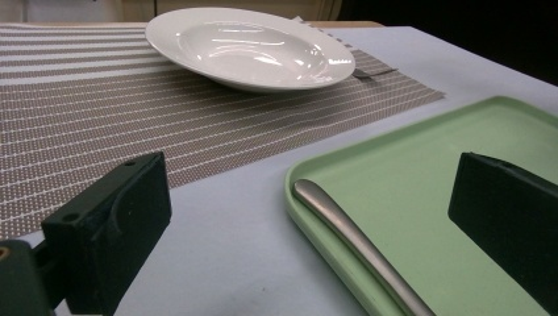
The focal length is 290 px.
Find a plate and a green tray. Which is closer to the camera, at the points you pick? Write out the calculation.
Plate: at (253, 49), depth ≈ 34.5 cm
Green tray: at (386, 177), depth ≈ 21.4 cm
Compare the depths: 21.4 < 34.5
Closer: green tray
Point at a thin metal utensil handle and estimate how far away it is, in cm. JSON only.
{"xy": [311, 194], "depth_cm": 17.6}
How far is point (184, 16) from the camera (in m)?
0.32
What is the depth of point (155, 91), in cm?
25.0
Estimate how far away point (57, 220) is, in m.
0.05
